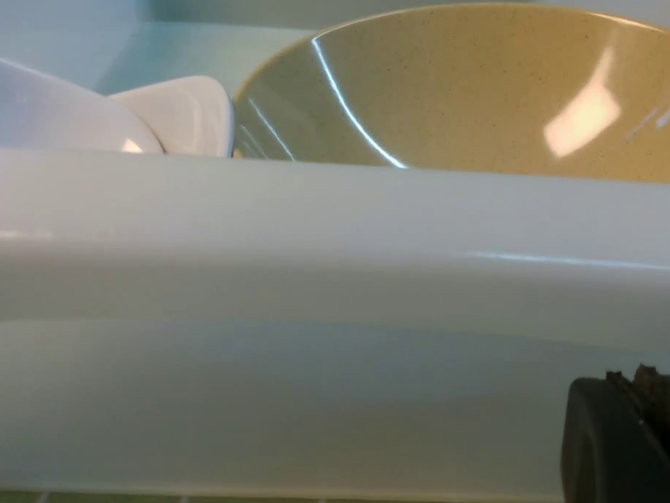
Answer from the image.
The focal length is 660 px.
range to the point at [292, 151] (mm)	317
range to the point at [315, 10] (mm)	591
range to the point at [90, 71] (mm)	498
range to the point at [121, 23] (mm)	552
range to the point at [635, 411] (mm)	97
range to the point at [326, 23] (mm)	598
